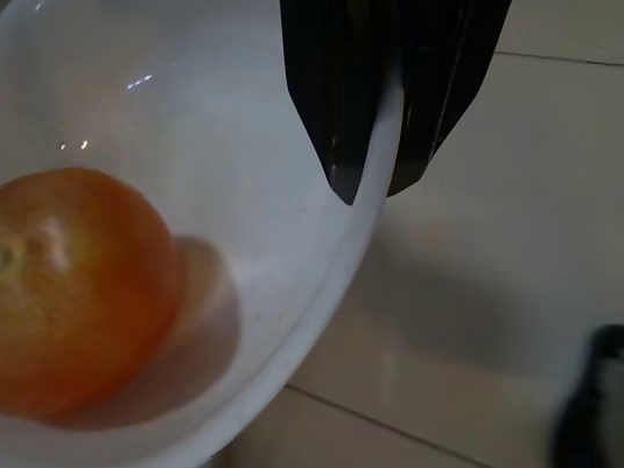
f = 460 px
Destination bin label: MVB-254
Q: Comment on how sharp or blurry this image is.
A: The image is somewhat soft and blurry, especially toward the lower right corner.
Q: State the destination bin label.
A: The destination bin label is MVB-254.
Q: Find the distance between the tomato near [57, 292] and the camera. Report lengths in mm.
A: 112 mm
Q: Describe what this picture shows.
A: A black gripper is closed around the rim of a white bowl holding an orange-red tomato, above a pale tiled surface.
